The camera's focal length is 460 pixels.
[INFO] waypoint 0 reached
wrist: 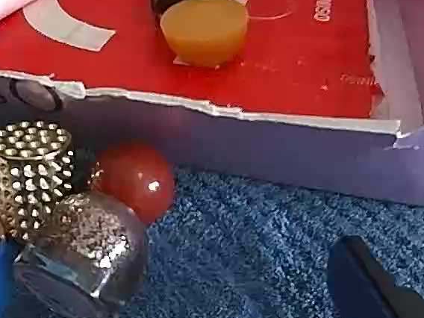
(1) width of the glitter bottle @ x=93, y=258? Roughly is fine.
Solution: 0.03 m
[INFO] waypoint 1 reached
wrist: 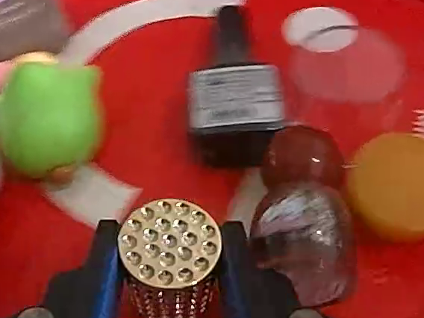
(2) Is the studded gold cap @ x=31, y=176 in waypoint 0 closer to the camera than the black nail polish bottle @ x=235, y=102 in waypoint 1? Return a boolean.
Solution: true
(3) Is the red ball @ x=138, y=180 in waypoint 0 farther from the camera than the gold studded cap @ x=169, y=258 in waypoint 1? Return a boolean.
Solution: true
